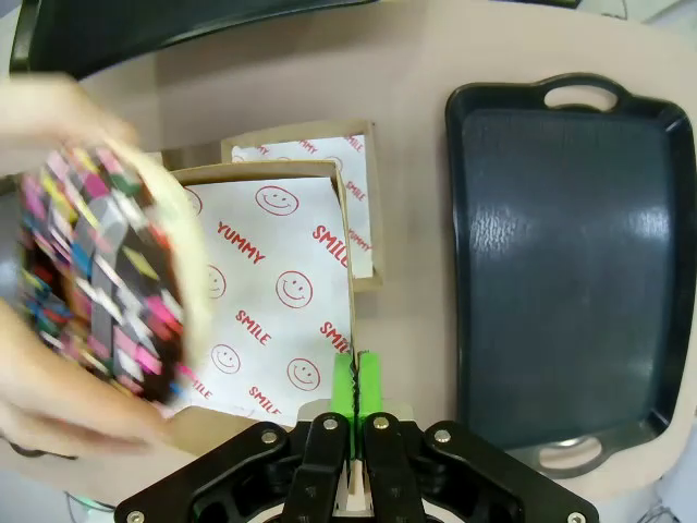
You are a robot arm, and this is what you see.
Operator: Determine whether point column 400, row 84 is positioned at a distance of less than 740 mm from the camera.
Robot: yep
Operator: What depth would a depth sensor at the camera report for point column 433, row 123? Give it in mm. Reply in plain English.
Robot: Roughly 337 mm.
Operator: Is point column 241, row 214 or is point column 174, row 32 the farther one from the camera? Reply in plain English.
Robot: Point column 174, row 32 is further.
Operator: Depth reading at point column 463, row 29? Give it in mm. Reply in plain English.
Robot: Approximately 318 mm.
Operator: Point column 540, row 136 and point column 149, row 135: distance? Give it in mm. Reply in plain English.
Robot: They're about 385 mm apart.
